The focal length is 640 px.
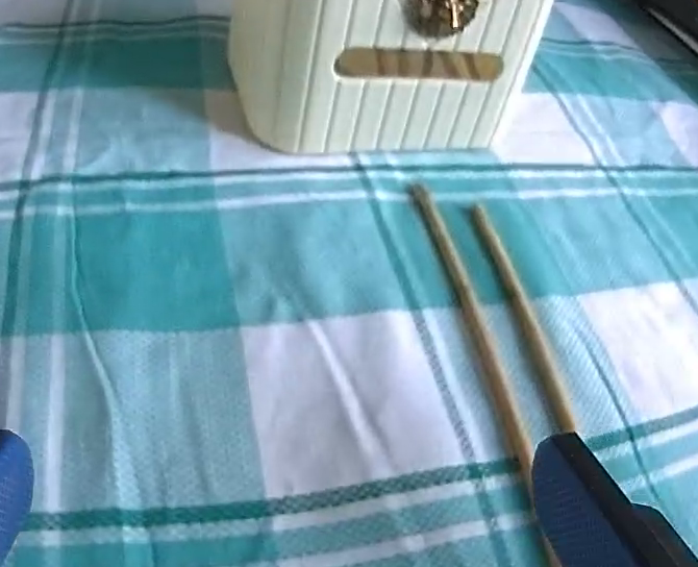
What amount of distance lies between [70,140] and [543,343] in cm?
26.0

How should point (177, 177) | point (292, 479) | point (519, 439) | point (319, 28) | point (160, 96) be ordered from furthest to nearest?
1. point (160, 96)
2. point (177, 177)
3. point (319, 28)
4. point (519, 439)
5. point (292, 479)

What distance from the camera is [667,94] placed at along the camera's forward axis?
0.491 metres

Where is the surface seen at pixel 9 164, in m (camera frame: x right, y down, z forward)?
(-0.173, -0.061, 0.294)

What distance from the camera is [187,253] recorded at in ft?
0.919

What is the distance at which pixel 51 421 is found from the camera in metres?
0.213

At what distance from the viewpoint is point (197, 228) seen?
291 mm

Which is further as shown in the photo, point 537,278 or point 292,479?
point 537,278

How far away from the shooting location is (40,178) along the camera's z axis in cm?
29.3

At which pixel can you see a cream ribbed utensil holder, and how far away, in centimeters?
(389, 28), 29.4 centimeters

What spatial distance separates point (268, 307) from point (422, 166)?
0.451 feet

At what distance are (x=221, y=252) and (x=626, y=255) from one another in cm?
22.3

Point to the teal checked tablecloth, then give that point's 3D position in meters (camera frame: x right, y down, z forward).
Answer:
[76, 299], at (-0.113, 0.007, 0.251)

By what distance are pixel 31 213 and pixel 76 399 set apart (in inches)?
4.19

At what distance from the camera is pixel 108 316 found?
0.249 metres

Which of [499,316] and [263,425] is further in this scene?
[499,316]

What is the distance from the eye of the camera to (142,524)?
7.77 inches

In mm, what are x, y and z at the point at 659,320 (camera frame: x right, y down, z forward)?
(166, 21, 314)

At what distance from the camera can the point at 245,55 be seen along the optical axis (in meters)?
0.341
